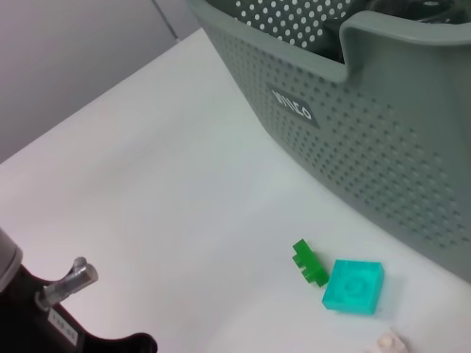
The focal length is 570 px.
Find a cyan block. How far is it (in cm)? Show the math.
Pixel: (353, 291)
Opposite edges: (328, 281), (380, 291)
Size in the image = √((380 − 328)² + (291 − 281)²) = 53 px
Real size ≈ 3.3 cm
Depth = focal length × real size / size in the image = 570 × 3.3 / 53 = 35.5 cm
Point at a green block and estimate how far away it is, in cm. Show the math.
Pixel: (304, 258)
Opposite edges: (295, 244), (323, 285)
Size in the image = √((323 − 295)² + (285 − 244)²) = 50 px
Real size ≈ 3.4 cm
Depth = focal length × real size / size in the image = 570 × 3.4 / 50 = 38.8 cm
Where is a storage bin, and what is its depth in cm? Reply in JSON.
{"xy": [460, 134], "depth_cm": 22.7}
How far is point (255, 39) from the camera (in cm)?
32.2
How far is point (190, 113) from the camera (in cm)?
60.8
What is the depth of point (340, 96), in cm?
28.7
